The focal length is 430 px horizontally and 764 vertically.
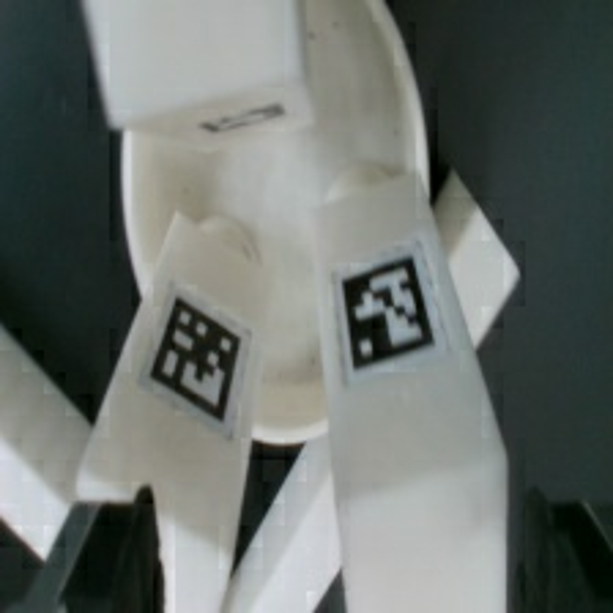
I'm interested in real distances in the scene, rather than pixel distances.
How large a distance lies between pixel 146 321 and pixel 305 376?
0.244ft

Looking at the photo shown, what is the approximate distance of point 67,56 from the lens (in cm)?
16.1

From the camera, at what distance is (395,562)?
0.304 feet

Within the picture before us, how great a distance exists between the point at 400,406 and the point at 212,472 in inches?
1.87

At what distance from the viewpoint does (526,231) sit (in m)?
0.17

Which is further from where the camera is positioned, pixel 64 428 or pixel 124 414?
pixel 64 428

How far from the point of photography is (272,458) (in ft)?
0.66

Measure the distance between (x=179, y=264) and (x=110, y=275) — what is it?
6.4 centimetres

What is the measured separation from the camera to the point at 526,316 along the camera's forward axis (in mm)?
182

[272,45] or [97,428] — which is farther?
[97,428]

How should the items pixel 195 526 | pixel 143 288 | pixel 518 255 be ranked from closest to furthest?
pixel 195 526 < pixel 143 288 < pixel 518 255

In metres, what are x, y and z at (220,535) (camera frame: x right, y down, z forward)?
(-0.022, 0.031, 0.103)

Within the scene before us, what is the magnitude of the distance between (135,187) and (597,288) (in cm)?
18.1

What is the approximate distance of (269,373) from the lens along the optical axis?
180 millimetres

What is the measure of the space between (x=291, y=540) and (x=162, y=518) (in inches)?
3.23

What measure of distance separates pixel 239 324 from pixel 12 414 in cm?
10.5

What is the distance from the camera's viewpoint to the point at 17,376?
0.18 metres

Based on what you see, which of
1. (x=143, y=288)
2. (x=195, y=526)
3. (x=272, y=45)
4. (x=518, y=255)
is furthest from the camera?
(x=518, y=255)

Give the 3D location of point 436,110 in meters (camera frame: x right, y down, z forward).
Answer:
(0.047, -0.041, 0.164)

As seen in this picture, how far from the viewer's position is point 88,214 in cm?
17.5

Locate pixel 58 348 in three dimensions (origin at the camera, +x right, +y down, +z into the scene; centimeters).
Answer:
(-10.9, 1.2, 18.8)

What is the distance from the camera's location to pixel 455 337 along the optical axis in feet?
0.34

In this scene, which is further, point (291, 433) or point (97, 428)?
point (291, 433)
